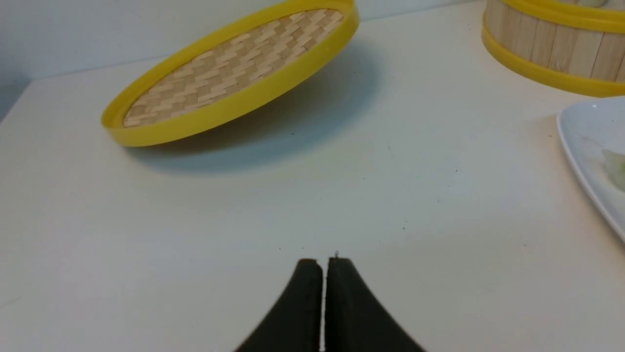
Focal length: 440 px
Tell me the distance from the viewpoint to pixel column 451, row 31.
Around 51.0 centimeters.

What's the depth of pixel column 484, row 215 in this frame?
Around 30.0 centimeters.

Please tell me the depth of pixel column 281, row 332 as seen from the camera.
Around 8.0 centimeters.

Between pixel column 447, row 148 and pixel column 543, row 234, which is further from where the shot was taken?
Pixel column 447, row 148.

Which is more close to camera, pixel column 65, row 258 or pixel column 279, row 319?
Pixel column 279, row 319.

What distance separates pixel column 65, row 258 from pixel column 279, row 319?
Around 29.6 centimeters.

